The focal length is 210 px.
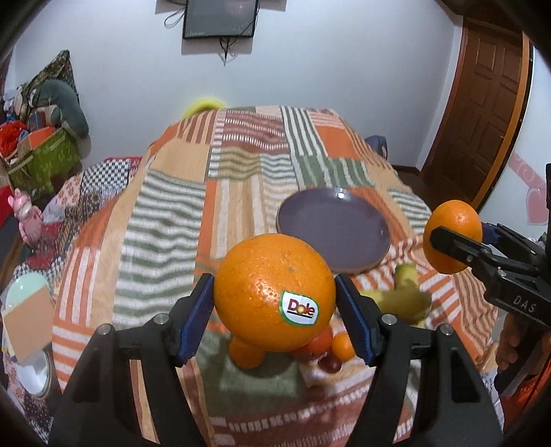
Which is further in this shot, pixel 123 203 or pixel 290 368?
pixel 123 203

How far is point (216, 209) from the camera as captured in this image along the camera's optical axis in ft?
1.215

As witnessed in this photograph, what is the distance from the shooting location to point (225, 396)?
0.149m

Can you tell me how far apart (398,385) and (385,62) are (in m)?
1.820

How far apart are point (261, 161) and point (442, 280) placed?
1.456ft

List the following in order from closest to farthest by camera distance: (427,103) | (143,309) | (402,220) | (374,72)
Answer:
1. (143,309)
2. (402,220)
3. (374,72)
4. (427,103)

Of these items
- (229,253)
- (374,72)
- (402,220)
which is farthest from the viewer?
(374,72)

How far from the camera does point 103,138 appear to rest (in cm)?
100.0

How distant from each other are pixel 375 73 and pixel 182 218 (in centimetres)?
165.0

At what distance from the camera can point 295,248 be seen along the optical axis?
10.5cm

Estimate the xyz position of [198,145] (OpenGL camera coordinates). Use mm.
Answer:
(-179, 181, -451)

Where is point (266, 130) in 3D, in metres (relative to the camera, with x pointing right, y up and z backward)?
(-0.024, 0.258, -0.553)

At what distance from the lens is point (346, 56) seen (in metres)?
1.053

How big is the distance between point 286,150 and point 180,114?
988 millimetres

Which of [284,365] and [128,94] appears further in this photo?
[128,94]

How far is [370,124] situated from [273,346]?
1.823 m

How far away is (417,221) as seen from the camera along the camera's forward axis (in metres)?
0.396

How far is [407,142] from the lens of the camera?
5.541 feet

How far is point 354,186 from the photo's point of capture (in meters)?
0.480

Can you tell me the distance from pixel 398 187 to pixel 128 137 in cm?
150.4

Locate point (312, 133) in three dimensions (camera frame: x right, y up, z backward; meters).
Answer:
(0.112, 0.271, -0.597)

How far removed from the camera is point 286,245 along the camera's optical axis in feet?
0.346

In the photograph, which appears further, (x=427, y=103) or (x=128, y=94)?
(x=427, y=103)
